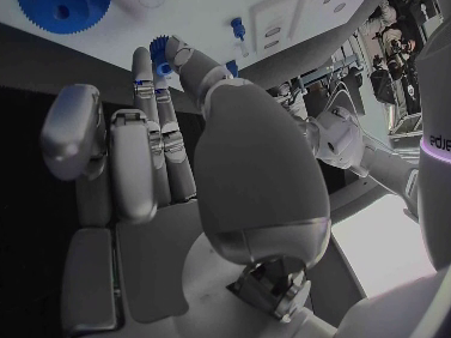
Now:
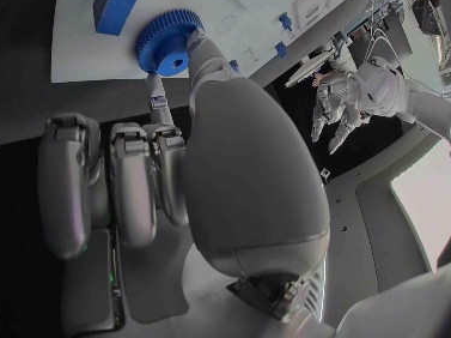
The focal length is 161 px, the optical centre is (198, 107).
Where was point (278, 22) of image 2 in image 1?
[229, 27]
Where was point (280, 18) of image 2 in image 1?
[232, 23]
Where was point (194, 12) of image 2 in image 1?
out of view
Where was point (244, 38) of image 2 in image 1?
[181, 32]
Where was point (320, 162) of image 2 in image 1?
hidden
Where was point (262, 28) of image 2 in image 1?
[207, 26]
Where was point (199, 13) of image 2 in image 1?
out of view
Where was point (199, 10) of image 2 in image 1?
out of view
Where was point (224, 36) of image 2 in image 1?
[150, 14]
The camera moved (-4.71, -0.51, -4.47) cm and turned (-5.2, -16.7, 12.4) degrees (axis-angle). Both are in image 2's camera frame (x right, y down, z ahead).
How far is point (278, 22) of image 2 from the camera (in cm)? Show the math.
Match in image 1: (229, 27)
Lens distortion: too large to triangulate
Depth ≈ 20.0 cm
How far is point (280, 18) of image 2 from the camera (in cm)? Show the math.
Match in image 1: (232, 23)
Lens distortion: too large to triangulate
Depth ≈ 18.9 cm
